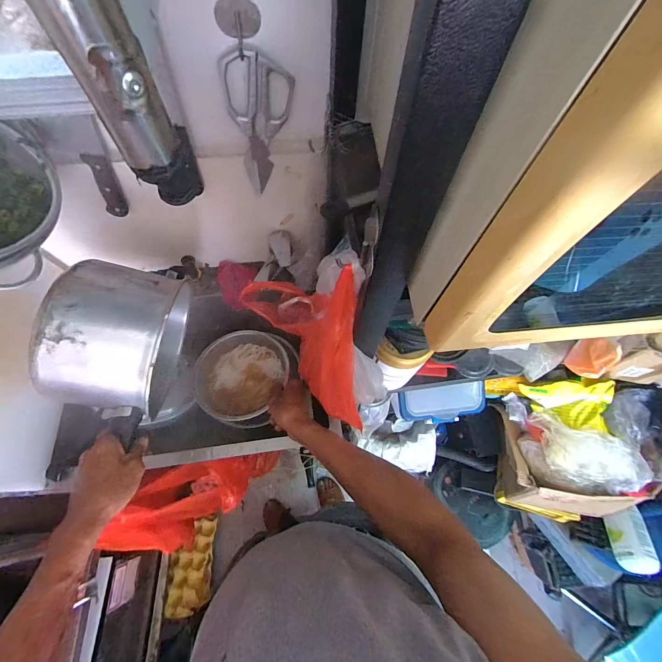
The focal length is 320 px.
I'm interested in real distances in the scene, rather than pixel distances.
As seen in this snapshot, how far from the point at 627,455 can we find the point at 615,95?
2.909 feet

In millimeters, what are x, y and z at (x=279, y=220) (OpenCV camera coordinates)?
(-105, -223, 649)

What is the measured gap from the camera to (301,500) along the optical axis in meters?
1.255

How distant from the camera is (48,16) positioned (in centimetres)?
12.1

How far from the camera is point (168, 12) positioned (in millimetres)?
346

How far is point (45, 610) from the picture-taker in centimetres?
32.1

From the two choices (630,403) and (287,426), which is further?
(630,403)

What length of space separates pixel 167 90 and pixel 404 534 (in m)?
0.631

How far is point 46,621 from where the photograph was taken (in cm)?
31.9

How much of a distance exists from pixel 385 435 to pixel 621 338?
2.382 feet

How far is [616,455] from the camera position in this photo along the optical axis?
2.314 feet

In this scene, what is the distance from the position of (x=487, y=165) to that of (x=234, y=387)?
1.993 ft

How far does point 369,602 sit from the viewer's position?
298mm

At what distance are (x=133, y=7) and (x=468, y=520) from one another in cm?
138.7

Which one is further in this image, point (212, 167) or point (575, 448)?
point (575, 448)

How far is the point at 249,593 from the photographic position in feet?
1.140

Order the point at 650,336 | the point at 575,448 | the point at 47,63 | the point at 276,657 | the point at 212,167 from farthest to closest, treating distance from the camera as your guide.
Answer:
1. the point at 575,448
2. the point at 650,336
3. the point at 212,167
4. the point at 276,657
5. the point at 47,63

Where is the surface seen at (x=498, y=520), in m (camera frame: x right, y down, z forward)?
(0.546, 0.620, 1.048)

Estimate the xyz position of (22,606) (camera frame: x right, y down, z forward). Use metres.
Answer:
(-0.306, 0.273, 0.318)

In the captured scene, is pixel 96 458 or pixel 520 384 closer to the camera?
pixel 96 458

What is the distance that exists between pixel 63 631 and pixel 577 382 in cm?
93.0

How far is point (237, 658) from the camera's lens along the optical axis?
0.275m

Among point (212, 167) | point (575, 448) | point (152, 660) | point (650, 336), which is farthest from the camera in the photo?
point (152, 660)
